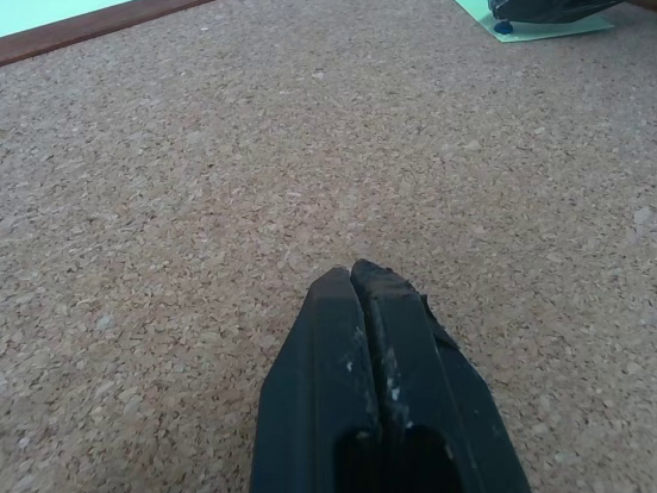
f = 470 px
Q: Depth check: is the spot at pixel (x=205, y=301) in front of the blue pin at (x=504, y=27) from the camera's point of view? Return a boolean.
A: True
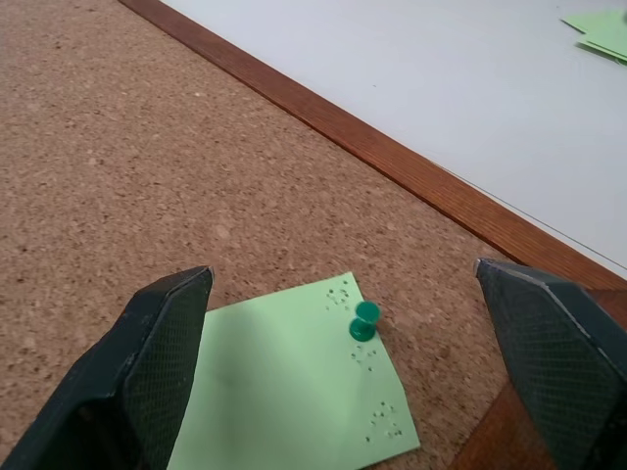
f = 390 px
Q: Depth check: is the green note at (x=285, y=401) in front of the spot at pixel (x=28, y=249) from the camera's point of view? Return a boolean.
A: True
